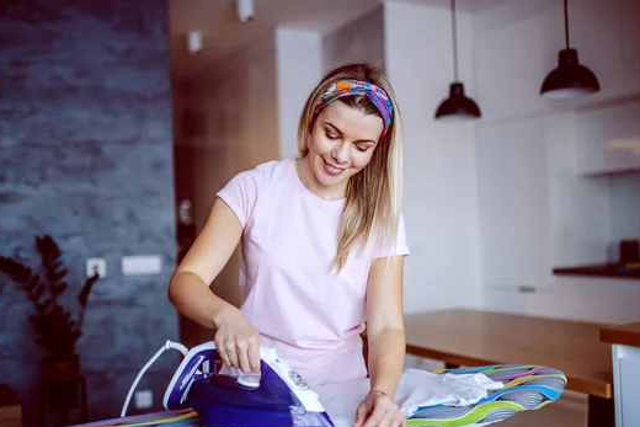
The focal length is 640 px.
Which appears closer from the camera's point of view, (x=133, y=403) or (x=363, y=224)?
(x=363, y=224)

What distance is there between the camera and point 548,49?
415cm

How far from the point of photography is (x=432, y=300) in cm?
460

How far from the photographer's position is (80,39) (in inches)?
130

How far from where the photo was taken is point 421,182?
14.9 ft

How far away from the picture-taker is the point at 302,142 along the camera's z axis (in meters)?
1.37

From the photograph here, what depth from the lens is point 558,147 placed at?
4.20 meters

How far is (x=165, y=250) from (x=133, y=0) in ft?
4.41

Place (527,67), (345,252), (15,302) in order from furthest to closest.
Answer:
(527,67), (15,302), (345,252)

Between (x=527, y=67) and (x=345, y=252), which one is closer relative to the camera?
(x=345, y=252)

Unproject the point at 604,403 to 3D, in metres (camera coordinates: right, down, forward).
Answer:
(0.79, 0.53, 1.79)

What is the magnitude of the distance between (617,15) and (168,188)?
2.75 meters

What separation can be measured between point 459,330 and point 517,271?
81.3 inches

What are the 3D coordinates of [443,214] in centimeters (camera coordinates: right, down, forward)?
(90, 1, 466)

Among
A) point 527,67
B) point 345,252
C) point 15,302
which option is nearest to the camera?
point 345,252

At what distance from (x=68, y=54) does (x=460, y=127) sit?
9.06 ft

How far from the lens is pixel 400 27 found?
176 inches

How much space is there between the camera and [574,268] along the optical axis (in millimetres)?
4118

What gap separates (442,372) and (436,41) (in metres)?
3.58

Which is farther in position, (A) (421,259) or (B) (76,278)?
(A) (421,259)

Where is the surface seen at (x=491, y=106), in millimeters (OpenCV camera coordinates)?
(1221, -761, 4593)

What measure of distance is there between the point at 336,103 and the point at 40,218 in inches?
95.5

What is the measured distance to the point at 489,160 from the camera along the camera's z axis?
4.70 m
